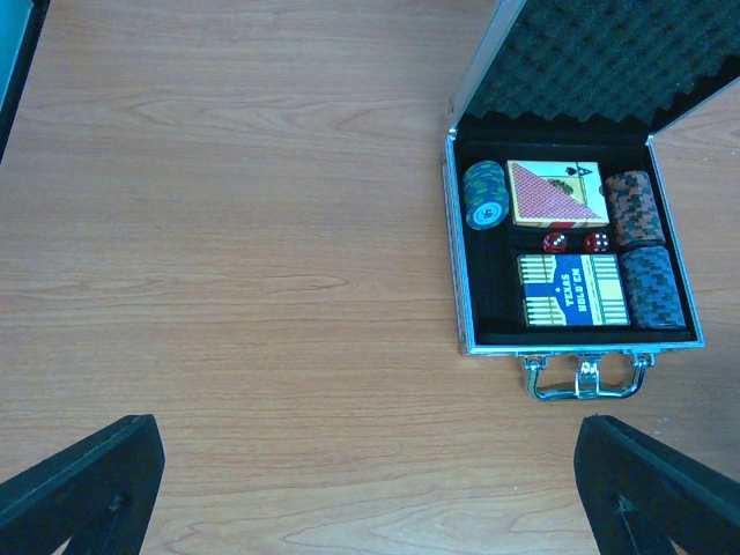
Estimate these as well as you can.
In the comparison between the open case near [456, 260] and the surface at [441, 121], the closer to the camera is the open case near [456, 260].
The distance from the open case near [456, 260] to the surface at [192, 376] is 24.5cm.
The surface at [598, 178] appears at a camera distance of 43.1cm.
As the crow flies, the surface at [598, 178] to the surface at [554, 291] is 12.9cm.
